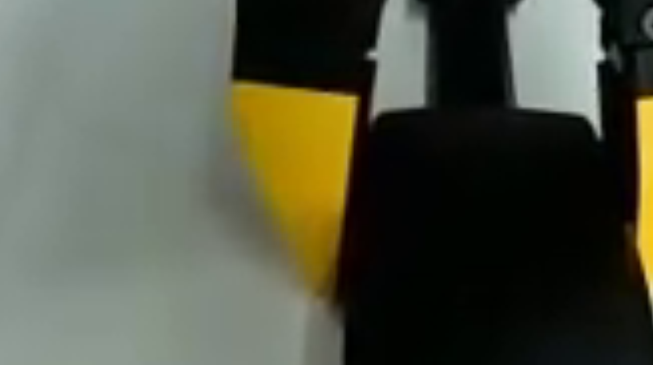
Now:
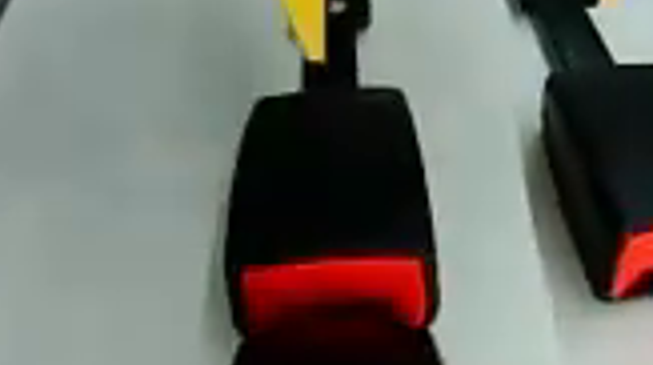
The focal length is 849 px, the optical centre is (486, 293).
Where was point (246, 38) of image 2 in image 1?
hidden
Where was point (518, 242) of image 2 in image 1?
out of view
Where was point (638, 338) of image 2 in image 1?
out of view
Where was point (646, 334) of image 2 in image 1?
out of view
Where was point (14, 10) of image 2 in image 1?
out of view
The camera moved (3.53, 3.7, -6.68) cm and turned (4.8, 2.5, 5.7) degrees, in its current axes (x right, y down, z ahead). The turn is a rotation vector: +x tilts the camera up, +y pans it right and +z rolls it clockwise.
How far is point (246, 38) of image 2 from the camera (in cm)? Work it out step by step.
In image 1: hidden, so can't triangulate
Depth ≈ 28.1 cm
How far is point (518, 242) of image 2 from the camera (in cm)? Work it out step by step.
In image 1: out of view, so can't triangulate
Depth ≈ 23.1 cm
